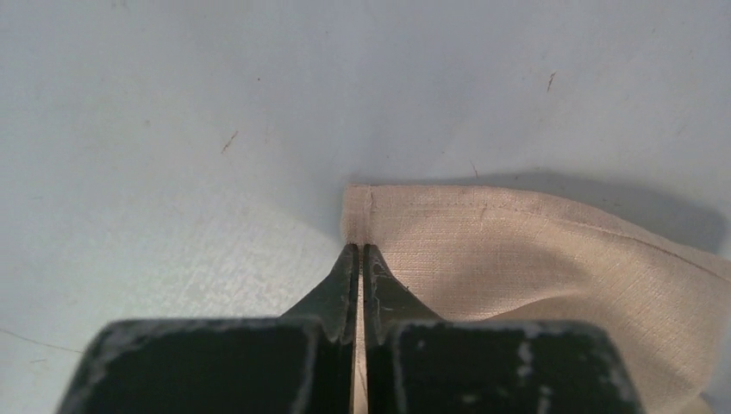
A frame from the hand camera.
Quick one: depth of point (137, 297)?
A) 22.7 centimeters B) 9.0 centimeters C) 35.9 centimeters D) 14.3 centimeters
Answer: D
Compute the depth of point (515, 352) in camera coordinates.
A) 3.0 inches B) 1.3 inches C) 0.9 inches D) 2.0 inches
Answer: B
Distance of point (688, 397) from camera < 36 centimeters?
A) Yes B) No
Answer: A
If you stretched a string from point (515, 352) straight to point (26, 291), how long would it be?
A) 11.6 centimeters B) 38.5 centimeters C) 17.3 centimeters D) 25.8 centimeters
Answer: C
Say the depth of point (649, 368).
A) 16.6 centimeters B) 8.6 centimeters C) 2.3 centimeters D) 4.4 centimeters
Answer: A
